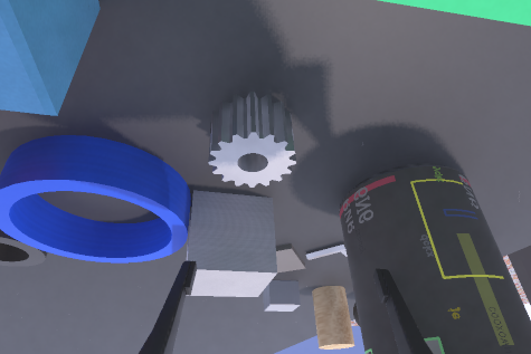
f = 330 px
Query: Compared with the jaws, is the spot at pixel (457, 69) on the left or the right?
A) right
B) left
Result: A
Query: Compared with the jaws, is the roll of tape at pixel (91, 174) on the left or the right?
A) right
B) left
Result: B
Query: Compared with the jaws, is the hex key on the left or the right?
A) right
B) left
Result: A
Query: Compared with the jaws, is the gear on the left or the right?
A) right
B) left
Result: B
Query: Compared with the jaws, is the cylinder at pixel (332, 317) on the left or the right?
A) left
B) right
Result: B
